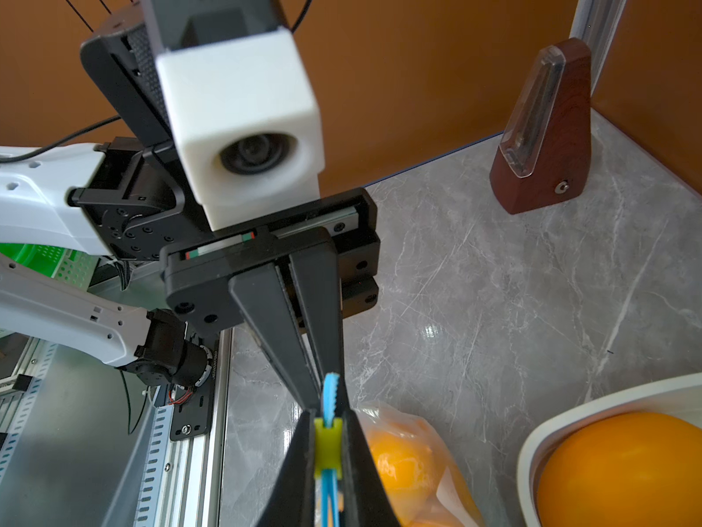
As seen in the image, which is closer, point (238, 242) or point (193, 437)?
point (238, 242)

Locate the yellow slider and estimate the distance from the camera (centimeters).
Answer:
[328,445], 8.6 centimeters

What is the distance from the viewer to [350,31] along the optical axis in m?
0.439

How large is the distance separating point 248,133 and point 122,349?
1.366ft

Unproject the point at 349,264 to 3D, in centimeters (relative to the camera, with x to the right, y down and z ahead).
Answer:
(-0.2, 0.0, 15.8)

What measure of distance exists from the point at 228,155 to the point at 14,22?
0.566 m

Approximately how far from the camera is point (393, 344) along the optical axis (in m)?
0.434

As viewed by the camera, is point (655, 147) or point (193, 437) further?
point (655, 147)

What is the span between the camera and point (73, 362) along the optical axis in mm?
601

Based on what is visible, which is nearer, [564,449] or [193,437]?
[564,449]

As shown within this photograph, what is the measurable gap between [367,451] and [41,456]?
77.0cm

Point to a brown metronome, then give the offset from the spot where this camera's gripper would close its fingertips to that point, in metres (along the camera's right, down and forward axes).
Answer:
(541, 131), offset (0.248, -0.206, 0.297)

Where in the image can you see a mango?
(400, 460)

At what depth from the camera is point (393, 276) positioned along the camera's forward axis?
1.605 feet

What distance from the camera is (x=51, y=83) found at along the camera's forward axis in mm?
401

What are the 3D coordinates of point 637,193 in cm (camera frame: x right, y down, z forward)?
(40.3, -9.4, 44.9)

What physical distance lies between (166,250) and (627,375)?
46.1cm

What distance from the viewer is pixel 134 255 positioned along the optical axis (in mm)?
211

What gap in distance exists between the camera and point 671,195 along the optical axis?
1.425ft

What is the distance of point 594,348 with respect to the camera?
14.63 inches
